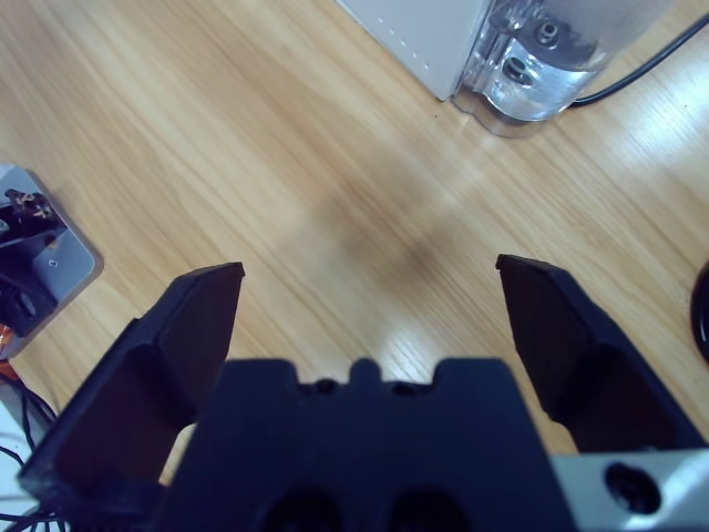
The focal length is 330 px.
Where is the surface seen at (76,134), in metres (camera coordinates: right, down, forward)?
(-0.225, -0.115, 0.253)

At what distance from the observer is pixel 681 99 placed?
0.816 feet

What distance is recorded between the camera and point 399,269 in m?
0.24

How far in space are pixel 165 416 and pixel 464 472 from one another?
0.07 m

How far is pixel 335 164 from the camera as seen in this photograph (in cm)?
24.9

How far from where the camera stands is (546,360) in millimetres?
90

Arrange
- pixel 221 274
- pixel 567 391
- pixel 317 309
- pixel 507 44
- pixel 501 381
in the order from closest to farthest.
1. pixel 501 381
2. pixel 567 391
3. pixel 221 274
4. pixel 507 44
5. pixel 317 309

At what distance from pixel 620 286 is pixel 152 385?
0.29 metres

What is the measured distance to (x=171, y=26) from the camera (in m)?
0.26

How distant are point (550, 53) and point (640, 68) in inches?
5.90

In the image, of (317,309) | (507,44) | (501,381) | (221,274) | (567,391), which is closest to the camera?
(501,381)

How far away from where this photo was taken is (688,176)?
245mm

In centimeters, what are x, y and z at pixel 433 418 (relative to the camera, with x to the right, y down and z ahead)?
(1.0, 2.0, 4.9)

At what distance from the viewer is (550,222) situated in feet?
0.80

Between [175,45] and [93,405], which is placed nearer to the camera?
[93,405]

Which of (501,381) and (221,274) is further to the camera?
(221,274)

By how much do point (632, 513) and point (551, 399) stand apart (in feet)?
0.15

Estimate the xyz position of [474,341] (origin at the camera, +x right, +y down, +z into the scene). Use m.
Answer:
(0.081, 0.044, 0.240)

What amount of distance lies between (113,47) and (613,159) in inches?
15.85

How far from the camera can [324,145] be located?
0.25 m

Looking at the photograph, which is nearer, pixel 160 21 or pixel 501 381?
pixel 501 381

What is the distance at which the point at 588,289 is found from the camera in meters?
0.24

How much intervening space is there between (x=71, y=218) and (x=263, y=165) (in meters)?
0.15
